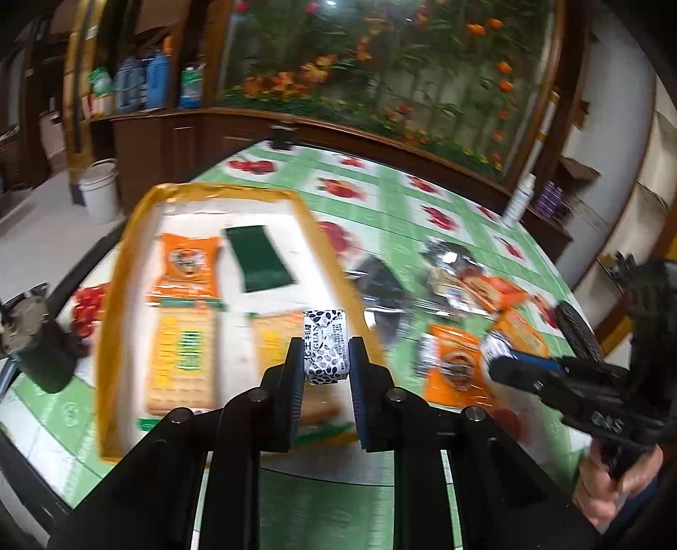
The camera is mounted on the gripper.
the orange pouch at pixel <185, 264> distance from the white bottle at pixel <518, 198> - 30.4in.
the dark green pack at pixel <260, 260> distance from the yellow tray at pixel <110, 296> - 5.9in.
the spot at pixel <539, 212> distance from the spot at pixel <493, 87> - 30.4in.
